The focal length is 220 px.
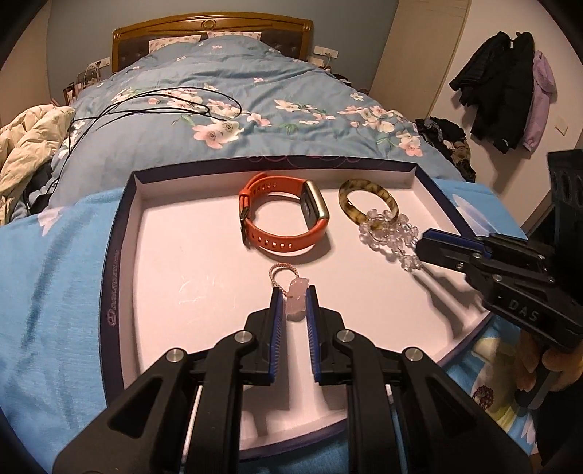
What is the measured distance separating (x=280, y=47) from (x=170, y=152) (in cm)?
188.9

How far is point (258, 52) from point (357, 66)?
1.251 m

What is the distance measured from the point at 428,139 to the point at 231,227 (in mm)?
1645

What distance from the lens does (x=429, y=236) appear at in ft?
0.468

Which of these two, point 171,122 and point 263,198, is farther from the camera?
point 171,122

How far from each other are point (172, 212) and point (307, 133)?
46.8 cm

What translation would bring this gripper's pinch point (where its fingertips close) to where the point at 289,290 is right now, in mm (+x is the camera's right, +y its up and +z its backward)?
(-2, 1, -5)

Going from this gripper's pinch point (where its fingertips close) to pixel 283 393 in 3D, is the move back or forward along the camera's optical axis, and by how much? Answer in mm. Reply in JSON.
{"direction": "back", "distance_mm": 32}

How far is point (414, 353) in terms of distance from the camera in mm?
64

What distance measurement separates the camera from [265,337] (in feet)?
0.266

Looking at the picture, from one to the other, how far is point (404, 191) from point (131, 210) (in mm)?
275

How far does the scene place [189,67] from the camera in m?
0.659

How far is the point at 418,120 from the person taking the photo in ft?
4.385

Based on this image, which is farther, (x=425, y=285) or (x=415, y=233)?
(x=415, y=233)

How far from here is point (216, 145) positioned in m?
0.368

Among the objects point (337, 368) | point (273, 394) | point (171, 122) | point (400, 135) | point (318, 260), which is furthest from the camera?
point (400, 135)

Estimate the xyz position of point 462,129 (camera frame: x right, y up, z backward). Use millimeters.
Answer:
(1226, 772, -1138)

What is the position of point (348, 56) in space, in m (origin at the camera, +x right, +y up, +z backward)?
(0.573, 1.848, -1.708)

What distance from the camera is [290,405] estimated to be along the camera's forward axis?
0.094 metres

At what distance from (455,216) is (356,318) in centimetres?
16.5

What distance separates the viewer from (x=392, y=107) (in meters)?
1.843

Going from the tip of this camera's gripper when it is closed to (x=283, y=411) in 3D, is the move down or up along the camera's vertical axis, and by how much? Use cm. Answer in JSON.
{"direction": "down", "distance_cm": 5.7}

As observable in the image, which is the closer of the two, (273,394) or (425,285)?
(273,394)

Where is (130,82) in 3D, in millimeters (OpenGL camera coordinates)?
(-578, 546, -491)

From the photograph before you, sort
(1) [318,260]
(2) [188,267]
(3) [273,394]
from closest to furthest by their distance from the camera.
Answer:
(3) [273,394], (2) [188,267], (1) [318,260]

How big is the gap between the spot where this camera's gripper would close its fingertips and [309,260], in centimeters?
3.3

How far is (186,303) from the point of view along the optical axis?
0.389 feet
